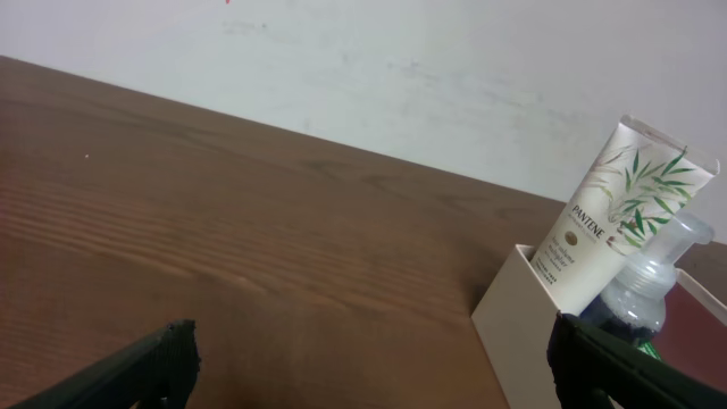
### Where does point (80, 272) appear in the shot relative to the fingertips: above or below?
above

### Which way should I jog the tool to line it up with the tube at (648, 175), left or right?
right

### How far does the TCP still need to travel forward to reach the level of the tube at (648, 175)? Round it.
14 cm

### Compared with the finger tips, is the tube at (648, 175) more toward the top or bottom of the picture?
top

